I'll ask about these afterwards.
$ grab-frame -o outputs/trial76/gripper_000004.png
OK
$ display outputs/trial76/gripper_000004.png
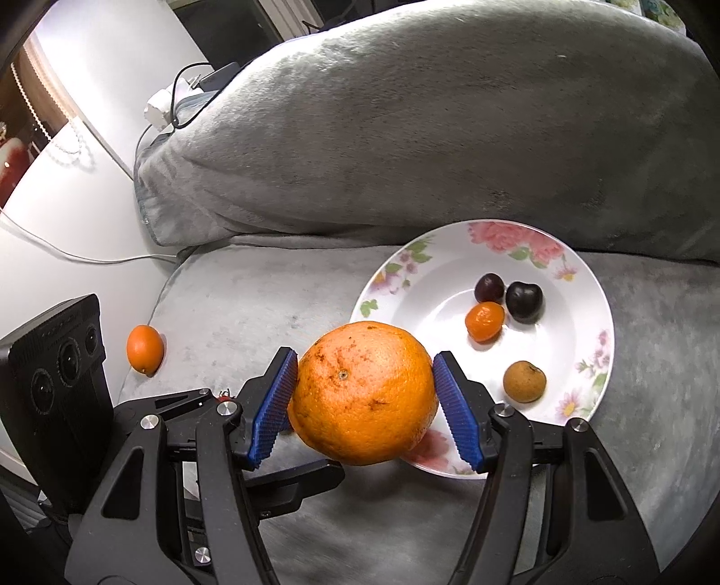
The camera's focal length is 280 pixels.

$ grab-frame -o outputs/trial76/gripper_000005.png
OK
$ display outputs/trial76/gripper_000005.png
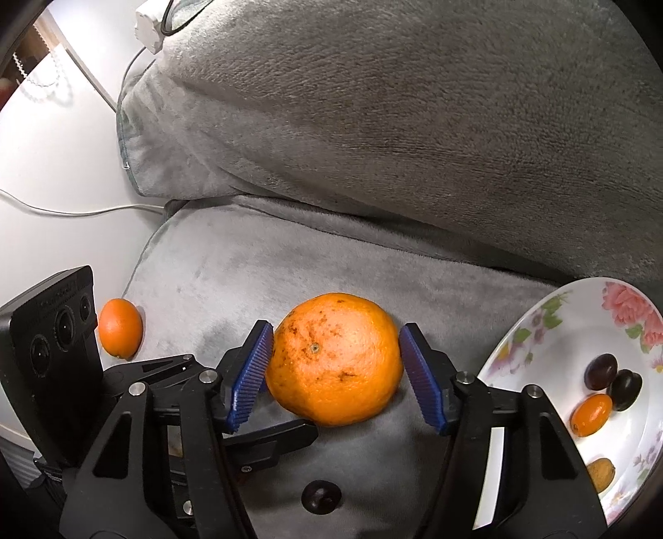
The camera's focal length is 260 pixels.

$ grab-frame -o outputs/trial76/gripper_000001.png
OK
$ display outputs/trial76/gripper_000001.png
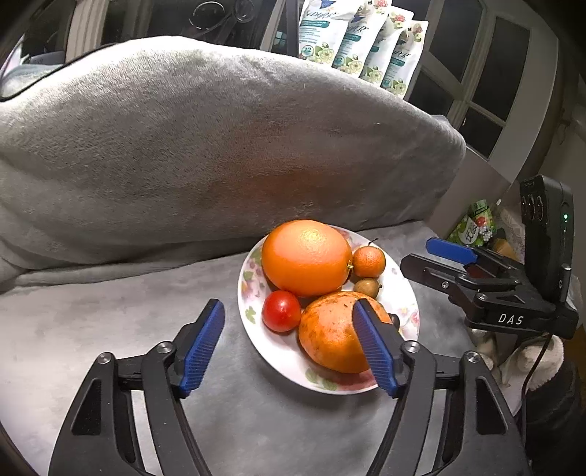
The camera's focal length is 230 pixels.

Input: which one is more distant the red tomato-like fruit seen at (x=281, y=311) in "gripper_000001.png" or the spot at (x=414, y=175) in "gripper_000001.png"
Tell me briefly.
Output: Looks like the spot at (x=414, y=175) in "gripper_000001.png".
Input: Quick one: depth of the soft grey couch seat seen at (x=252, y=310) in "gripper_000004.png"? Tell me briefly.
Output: Close to 29.7 cm.
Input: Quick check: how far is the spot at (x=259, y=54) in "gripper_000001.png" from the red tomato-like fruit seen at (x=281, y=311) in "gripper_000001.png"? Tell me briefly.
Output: Just about 18.9 cm.
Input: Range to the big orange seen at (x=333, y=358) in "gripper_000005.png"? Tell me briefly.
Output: It's roughly 10.3 cm from the lens.
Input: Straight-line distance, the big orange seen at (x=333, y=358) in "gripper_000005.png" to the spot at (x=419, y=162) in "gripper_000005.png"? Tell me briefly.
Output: Looks like 9.0 cm.
